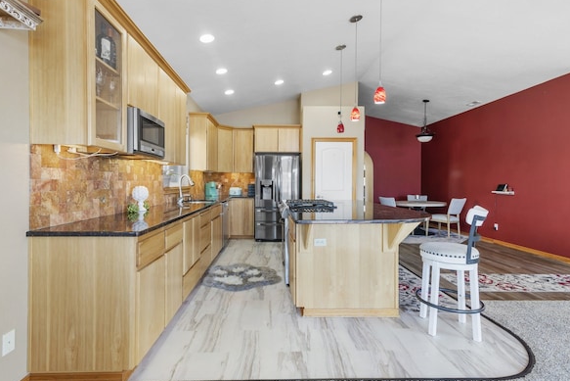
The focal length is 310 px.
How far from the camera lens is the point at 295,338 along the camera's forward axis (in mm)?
2299

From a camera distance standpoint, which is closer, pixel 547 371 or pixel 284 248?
pixel 547 371

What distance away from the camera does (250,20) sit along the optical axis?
3.28 metres

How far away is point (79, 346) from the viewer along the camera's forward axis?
167 cm

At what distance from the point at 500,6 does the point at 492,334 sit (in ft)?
11.3

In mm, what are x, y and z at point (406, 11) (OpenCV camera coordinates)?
(1482, -2194, 3874)

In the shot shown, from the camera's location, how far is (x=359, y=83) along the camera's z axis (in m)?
6.86

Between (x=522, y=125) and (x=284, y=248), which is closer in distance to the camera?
(x=284, y=248)

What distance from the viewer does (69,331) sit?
5.48ft

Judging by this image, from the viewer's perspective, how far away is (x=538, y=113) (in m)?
5.29

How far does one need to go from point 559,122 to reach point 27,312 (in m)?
6.76

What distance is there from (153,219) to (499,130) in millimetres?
6592

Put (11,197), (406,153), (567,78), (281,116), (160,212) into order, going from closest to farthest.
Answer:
1. (11,197)
2. (160,212)
3. (567,78)
4. (281,116)
5. (406,153)

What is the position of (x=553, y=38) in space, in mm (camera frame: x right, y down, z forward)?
(3310, -1866, 3942)

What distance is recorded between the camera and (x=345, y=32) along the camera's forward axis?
419 centimetres

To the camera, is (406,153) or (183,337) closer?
(183,337)

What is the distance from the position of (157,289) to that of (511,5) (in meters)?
4.53

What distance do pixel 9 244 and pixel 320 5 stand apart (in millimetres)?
3408

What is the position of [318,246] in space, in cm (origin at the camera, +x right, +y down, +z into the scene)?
(28, 48, 267)

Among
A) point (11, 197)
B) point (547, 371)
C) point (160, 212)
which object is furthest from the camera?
point (160, 212)

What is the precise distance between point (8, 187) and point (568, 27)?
5497mm

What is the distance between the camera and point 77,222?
2004mm

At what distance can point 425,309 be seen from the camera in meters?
2.74
